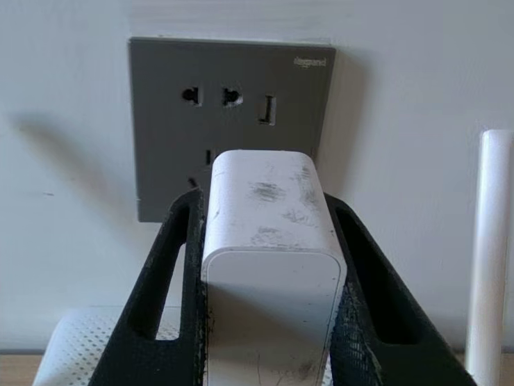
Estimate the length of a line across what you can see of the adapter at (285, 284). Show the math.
Actual size ≈ 2.9 cm
Edge pixels: (205, 282), (342, 287)
Size in the image = √((342 − 205)² + (287 − 282)²) = 137 px
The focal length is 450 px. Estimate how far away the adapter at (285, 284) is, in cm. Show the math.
Distance = focal length × actual size ÷ size in the image = 450 × 2.9 ÷ 137 = 9.5 cm
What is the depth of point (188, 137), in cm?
20.6
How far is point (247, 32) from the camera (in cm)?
19.1
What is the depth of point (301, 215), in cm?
10.0
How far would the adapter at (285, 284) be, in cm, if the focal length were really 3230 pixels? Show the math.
Distance = focal length × actual size ÷ size in the image = 3230 × 2.9 ÷ 137 = 68.4 cm
